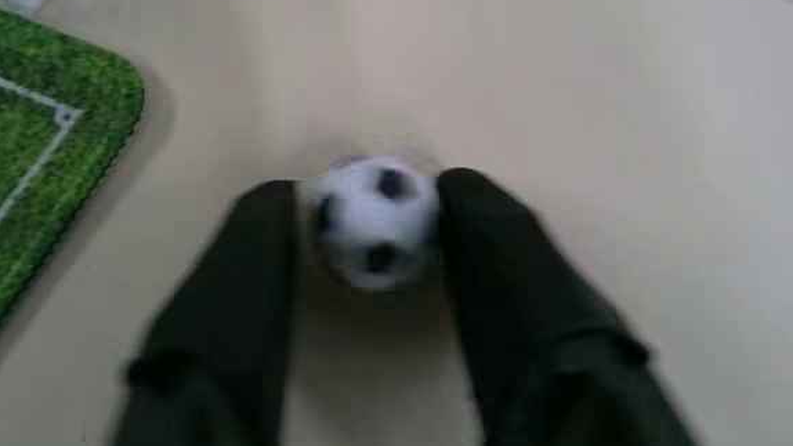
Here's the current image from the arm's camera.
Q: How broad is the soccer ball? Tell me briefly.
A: Somewhere near 2.1 cm.
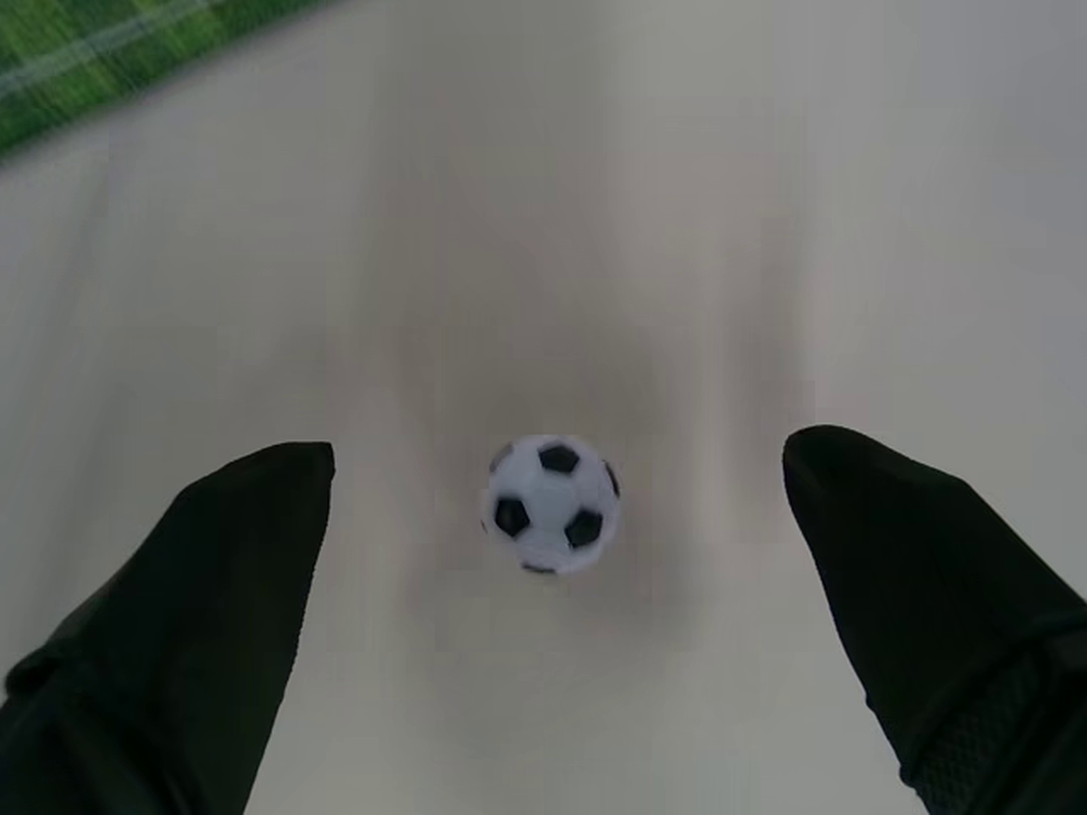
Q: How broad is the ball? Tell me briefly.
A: Somewhere near 2.2 cm.
